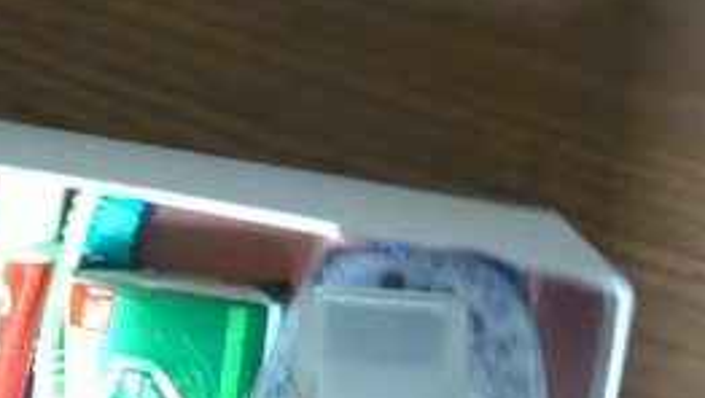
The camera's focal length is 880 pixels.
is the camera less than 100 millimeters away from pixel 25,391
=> No.
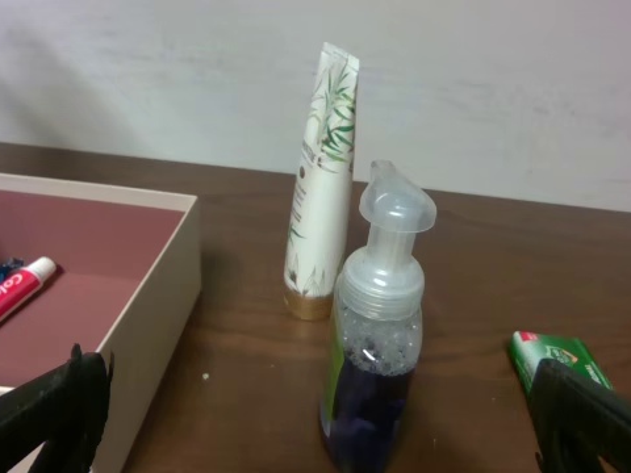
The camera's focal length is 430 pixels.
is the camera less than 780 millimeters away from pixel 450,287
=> Yes.
